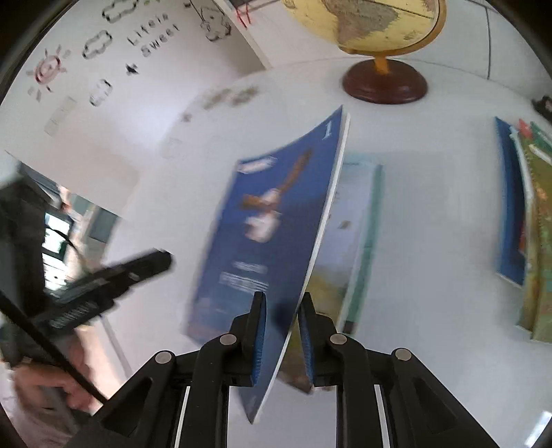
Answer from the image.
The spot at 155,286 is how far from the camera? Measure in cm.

28.5

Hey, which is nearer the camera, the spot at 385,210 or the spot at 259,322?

spot at 259,322

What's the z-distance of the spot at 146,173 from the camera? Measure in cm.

46.7

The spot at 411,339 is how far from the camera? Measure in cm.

13.1

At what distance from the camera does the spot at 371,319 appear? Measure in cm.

15.2

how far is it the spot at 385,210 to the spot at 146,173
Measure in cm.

56.1

